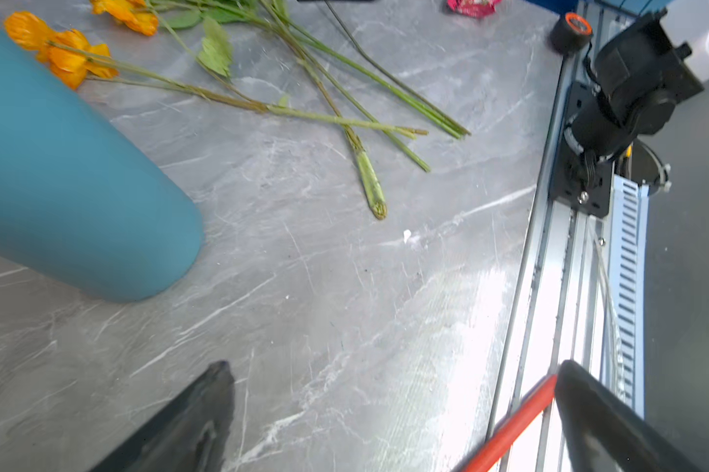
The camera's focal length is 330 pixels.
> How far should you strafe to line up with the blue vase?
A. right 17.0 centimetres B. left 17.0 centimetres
B. left 17.0 centimetres
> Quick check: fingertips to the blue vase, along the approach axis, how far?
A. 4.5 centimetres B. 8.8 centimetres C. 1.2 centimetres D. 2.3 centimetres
B. 8.8 centimetres
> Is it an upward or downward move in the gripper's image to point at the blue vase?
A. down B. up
B. up
